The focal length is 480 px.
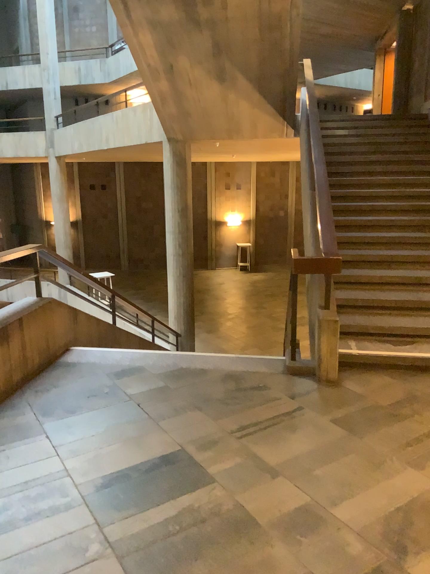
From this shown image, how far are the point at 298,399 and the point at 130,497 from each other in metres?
1.41

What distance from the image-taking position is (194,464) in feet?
8.23

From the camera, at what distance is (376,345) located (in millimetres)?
3893

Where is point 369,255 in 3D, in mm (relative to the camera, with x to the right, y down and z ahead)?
(1562, -252, 4781)

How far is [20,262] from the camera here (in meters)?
3.64

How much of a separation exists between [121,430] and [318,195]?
2.47m

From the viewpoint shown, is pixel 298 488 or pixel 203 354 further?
pixel 203 354

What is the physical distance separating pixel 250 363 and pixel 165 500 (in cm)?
178

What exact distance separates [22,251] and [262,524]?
102 inches

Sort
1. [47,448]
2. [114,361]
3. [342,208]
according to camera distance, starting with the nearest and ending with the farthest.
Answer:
[47,448], [114,361], [342,208]

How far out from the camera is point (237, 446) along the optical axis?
8.79 feet

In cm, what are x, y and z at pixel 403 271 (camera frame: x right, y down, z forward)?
(180, -9, 453)

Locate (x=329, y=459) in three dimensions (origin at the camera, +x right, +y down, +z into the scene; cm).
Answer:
(62, 96, 255)

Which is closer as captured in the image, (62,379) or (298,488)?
(298,488)

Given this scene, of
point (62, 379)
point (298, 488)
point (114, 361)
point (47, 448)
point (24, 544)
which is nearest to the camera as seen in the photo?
point (24, 544)

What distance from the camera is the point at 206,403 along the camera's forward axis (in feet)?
10.5

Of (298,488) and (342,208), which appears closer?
(298,488)

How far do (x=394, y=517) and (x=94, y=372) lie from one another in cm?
236

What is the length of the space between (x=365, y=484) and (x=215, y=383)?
1411 millimetres

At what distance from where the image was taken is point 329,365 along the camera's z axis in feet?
11.3

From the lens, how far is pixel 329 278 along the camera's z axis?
3504mm

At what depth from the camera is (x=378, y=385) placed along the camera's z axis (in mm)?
3410

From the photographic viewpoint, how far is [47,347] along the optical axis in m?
3.84
